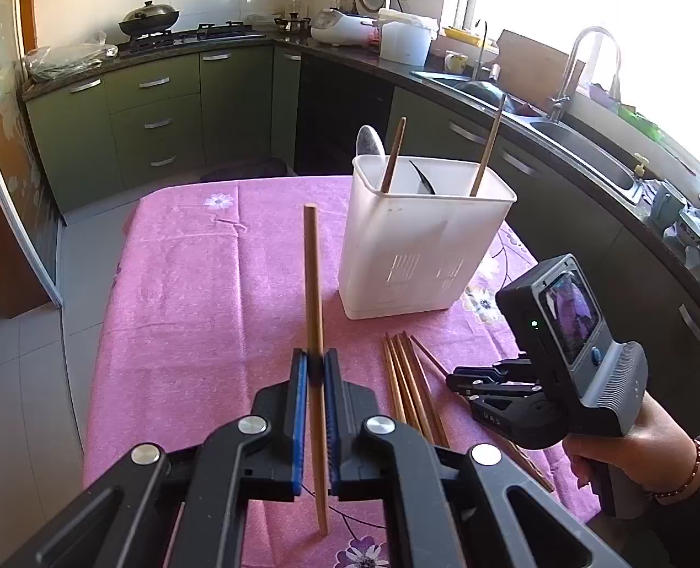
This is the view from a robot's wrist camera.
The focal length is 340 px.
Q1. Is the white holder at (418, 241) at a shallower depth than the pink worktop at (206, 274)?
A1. yep

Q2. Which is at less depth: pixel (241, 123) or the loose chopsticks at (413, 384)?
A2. the loose chopsticks at (413, 384)

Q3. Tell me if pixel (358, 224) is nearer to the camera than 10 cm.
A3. nope

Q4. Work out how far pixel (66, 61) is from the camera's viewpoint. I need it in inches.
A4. 33.6 in

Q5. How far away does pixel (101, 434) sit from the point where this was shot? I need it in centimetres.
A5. 21.5 cm

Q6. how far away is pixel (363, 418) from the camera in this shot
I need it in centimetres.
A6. 8.9 cm

